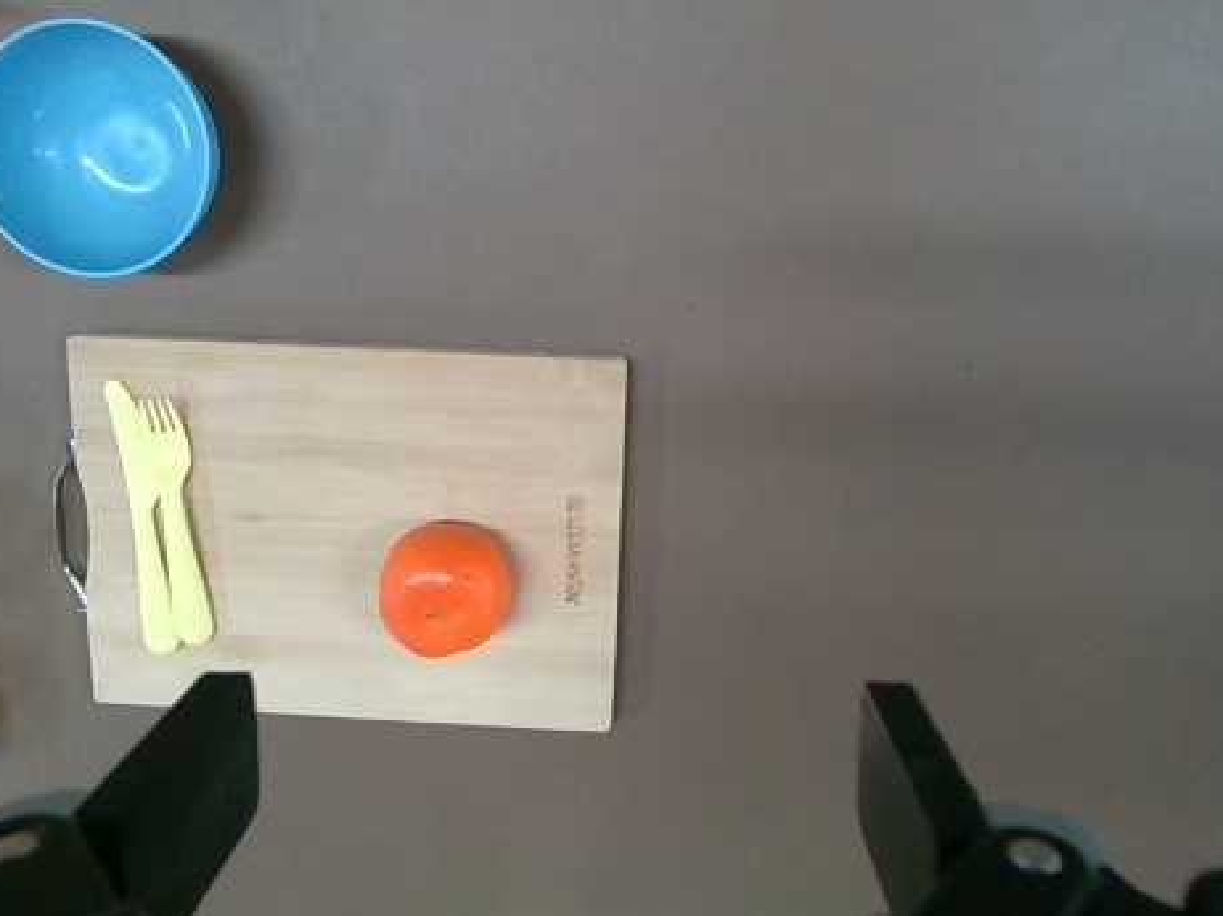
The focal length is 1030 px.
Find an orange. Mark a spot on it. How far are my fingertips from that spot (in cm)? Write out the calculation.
Where the fingertips would meet: at (560, 738), depth ~ 16.4 cm
Orange: at (443, 591), depth ~ 56.7 cm
Forward = object depth - fingertip depth = 56.7 - 16.4 = 40.3 cm
Right of the fingertips ~ -9.0 cm
Down from the fingertips ~ 7.1 cm
Distance = sqrt(forward**2 + right**2 + down**2) = sqrt(40.3**2 + (-9.0)**2 + 7.1**2) = 41.9 cm
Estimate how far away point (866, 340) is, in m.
0.601
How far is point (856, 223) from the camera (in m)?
0.588
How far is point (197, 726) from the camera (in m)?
0.131
